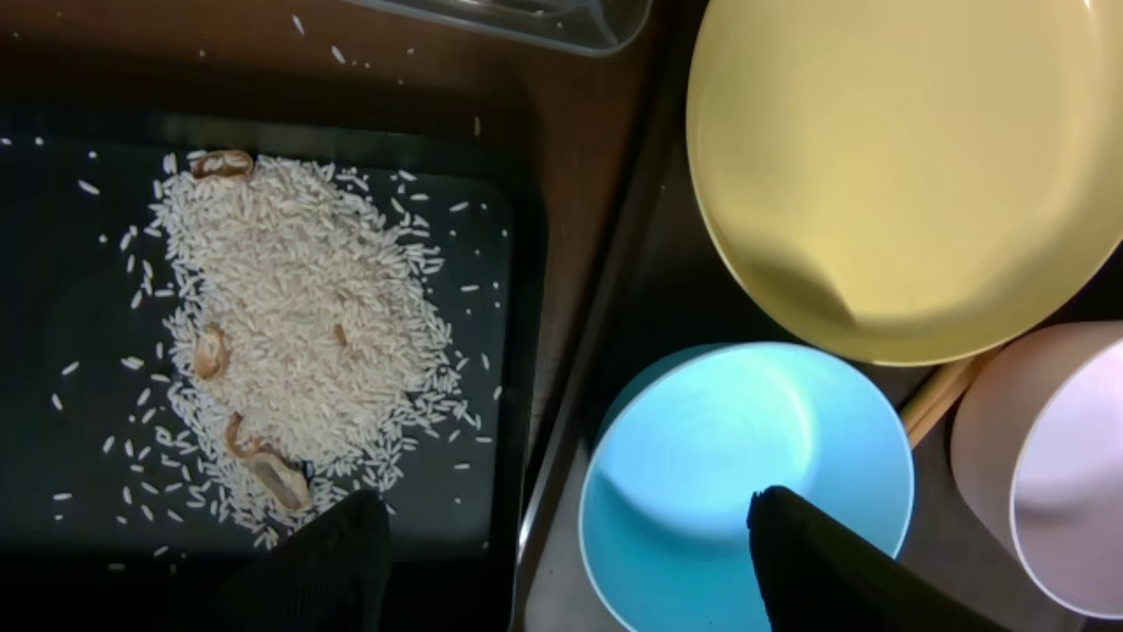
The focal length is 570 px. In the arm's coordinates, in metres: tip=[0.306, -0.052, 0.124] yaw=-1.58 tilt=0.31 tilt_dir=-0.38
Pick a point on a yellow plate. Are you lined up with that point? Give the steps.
Yellow plate: at (906, 123)
Going straight down, the gripper lands at: (524, 349)
Error right in the image ≈ 0.147 m
Error up in the image ≈ 0.089 m
Image right, in the arm's axes = (cos(yaw), sin(yaw)) = (cos(-1.58), sin(-1.58)) = (-0.009, -1.000)
Image up, in the arm's axes = (-sin(yaw), cos(yaw)) = (1.000, -0.009)
Move = error right * image right + error up * image up = 0.147 * (-0.009, -1.000) + 0.089 * (1.000, -0.009) = (0.088, -0.148) m
Target = tip + move = (0.306, -0.052) + (0.088, -0.148) = (0.394, -0.200) m
Distance to move = sqrt(0.088^2 + (-0.148)^2) = 0.172 m
Lined up (within 0.02 m)? 0.172 >= 0.02, so no
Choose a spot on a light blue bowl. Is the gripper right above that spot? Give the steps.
Light blue bowl: at (743, 418)
Going straight down, the gripper lands at: (524, 349)
Error right in the image ≈ 0.090 m
Error up in the image ≈ -0.030 m
Image right, in the arm's axes = (cos(yaw), sin(yaw)) = (cos(-1.58), sin(-1.58)) = (-0.009, -1.000)
Image up, in the arm's axes = (-sin(yaw), cos(yaw)) = (1.000, -0.009)
Move = error right * image right + error up * image up = 0.090 * (-0.009, -1.000) + (-0.030) * (1.000, -0.009) = (-0.031, -0.090) m
Target = tip + move = (0.306, -0.052) + (-0.031, -0.090) = (0.275, -0.142) m
Distance to move = sqrt((-0.031)^2 + (-0.090)^2) = 0.095 m
Lined up (within 0.02 m)? 0.095 >= 0.02, so no
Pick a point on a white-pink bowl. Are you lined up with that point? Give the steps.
White-pink bowl: at (1039, 418)
Going straight down, the gripper lands at: (524, 349)
Error right in the image ≈ 0.179 m
Error up in the image ≈ -0.016 m
Image right, in the arm's axes = (cos(yaw), sin(yaw)) = (cos(-1.58), sin(-1.58)) = (-0.009, -1.000)
Image up, in the arm's axes = (-sin(yaw), cos(yaw)) = (1.000, -0.009)
Move = error right * image right + error up * image up = 0.179 * (-0.009, -1.000) + (-0.016) * (1.000, -0.009) = (-0.018, -0.179) m
Target = tip + move = (0.306, -0.052) + (-0.018, -0.179) = (0.288, -0.231) m
Distance to move = sqrt((-0.018)^2 + (-0.179)^2) = 0.180 m
Lined up (within 0.02 m)? 0.180 >= 0.02, so no
